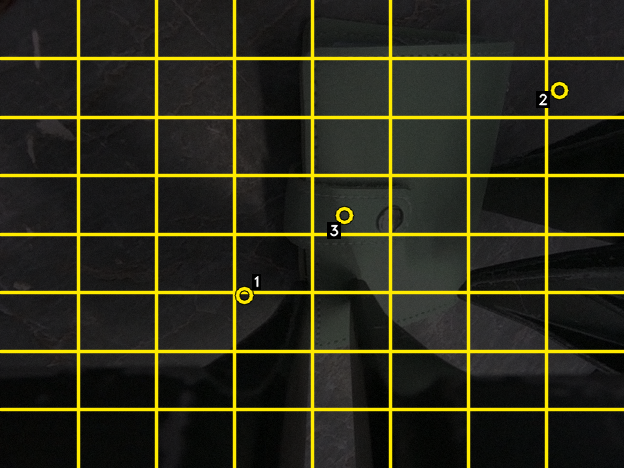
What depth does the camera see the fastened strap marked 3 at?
It's roughly 128 mm from the lens.
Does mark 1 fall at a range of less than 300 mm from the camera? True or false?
true
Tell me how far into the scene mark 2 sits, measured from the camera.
Estimated at 188 mm.
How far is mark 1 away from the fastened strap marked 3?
Best guess: 46 mm.
